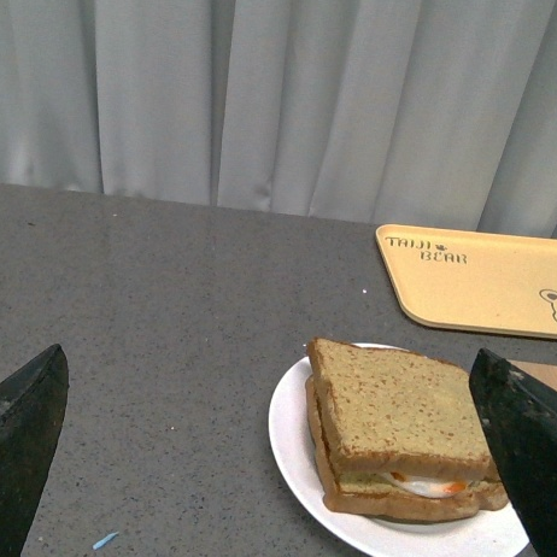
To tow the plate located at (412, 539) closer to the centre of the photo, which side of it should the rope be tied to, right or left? left
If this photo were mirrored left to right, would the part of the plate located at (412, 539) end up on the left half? yes
